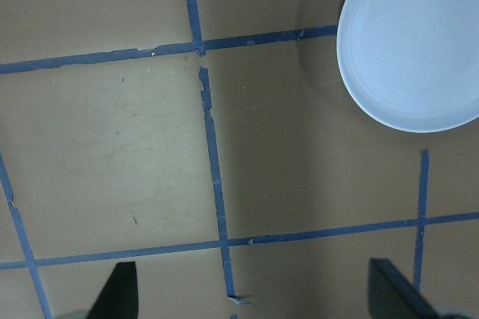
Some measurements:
[request] What planar nudge makes the fingers point straight at the plate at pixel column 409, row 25? Answer in a sentence.
[reply] The lateral and vertical move bringing the gripper in line with the plate is 0.181 m right and 0.143 m up.
[request] Quick one: depth of the plate? Tell me briefly.
[reply] The depth at the plate is 0.386 m.
